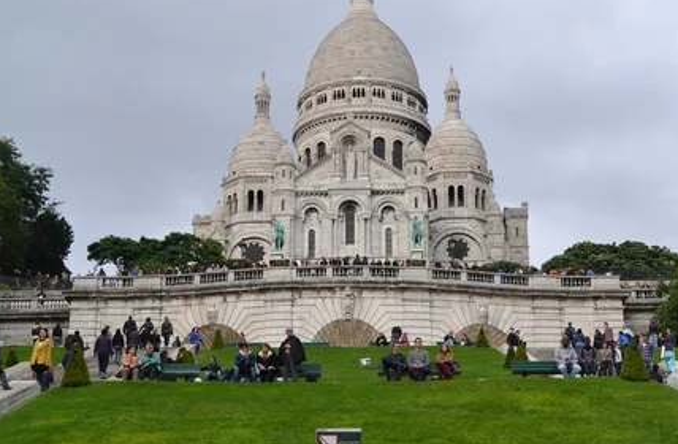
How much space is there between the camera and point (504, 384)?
71.1 ft

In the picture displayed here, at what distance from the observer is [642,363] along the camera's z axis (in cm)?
2325

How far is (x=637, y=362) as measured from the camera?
76.2 feet

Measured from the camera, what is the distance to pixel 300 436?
17.3 metres

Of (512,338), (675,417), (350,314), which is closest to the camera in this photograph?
(675,417)

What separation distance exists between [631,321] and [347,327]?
14626 mm

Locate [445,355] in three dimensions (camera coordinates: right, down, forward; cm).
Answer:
(250, 313, 2433)

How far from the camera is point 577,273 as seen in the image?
5037 cm

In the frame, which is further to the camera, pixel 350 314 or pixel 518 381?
pixel 350 314

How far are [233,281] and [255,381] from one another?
1923cm

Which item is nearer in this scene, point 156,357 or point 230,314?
point 156,357

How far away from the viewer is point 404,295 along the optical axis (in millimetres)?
42927

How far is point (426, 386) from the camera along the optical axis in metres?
22.0

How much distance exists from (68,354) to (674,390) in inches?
613

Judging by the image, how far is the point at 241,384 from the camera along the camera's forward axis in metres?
23.1

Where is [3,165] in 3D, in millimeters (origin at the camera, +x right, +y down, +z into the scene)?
(-24202, -4068, 75494)

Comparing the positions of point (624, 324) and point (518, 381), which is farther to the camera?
point (624, 324)

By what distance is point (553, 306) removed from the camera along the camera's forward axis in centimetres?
4568

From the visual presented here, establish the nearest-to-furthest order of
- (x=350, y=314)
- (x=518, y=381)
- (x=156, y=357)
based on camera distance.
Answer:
1. (x=518, y=381)
2. (x=156, y=357)
3. (x=350, y=314)

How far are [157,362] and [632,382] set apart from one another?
455 inches

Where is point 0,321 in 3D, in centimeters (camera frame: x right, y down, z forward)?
(-1581, 463, 4901)

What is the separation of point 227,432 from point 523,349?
49.8 ft

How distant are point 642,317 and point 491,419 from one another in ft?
106
